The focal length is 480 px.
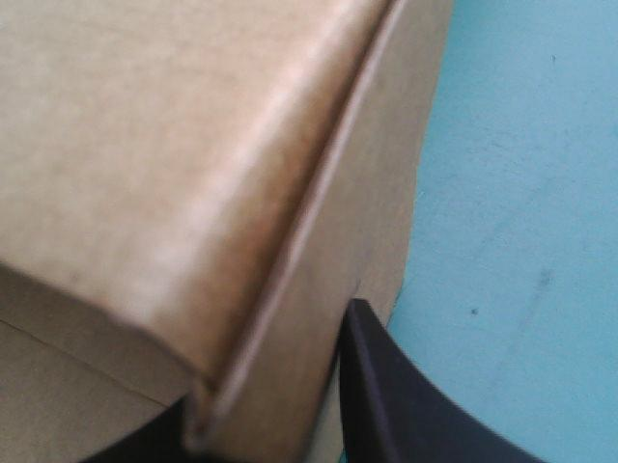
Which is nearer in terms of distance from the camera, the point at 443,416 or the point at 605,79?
the point at 443,416

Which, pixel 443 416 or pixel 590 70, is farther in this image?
pixel 590 70

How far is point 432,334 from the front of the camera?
8.19 inches

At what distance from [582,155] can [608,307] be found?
2.98 inches

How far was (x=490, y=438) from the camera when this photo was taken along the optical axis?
66mm

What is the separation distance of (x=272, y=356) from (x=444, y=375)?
150mm

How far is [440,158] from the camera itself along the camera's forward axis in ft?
0.803

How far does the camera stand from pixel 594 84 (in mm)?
250

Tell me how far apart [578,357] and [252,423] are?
0.577 ft

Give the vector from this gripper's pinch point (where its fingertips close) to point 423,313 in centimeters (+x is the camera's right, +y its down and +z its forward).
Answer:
(5.0, 1.4, 9.0)

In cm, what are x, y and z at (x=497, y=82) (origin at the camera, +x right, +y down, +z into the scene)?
(10.2, -6.8, 25.9)

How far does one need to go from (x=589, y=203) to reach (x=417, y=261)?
0.085 m

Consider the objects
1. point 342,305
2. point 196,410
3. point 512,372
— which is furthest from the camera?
point 512,372

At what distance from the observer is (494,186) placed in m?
0.235

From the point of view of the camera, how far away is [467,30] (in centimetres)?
27.8

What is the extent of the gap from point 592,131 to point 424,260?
10.9cm

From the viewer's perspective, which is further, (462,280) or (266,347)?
(462,280)

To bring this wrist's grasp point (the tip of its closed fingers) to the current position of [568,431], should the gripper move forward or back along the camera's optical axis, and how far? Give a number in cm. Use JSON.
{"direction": "forward", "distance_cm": 6.2}

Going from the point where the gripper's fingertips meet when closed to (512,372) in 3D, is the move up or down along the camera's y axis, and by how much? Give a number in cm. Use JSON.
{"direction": "down", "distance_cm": 3.5}

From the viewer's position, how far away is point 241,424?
66 millimetres

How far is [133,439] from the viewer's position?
2.46 inches

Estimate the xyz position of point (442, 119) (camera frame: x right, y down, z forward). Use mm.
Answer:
(72, -48, 255)

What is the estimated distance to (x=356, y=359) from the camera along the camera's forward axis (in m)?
0.091

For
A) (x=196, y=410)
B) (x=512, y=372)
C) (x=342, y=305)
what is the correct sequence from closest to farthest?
(x=196, y=410), (x=342, y=305), (x=512, y=372)

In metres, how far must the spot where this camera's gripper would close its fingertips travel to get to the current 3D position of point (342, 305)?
0.020

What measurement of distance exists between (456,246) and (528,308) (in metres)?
0.040

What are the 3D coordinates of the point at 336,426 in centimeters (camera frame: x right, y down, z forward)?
(0.8, 6.2, 13.8)
